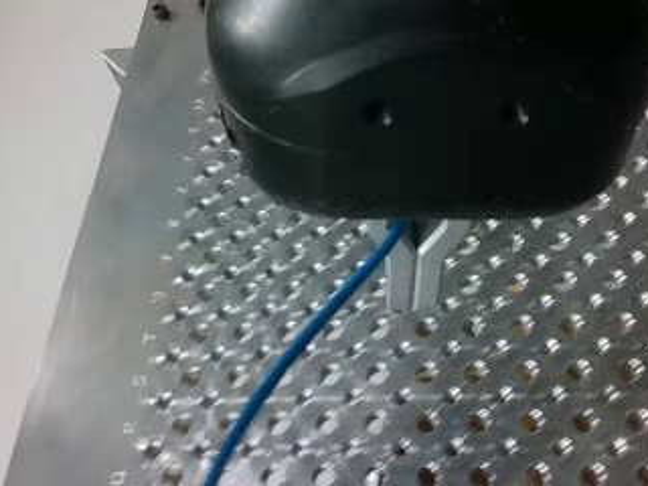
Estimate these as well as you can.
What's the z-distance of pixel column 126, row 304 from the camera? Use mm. 292
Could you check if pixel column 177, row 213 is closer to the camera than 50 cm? yes
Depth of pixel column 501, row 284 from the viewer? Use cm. 26.4
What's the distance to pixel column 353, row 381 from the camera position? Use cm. 25.3
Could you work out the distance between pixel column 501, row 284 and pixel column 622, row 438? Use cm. 7.6
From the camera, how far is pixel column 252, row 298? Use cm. 28.3
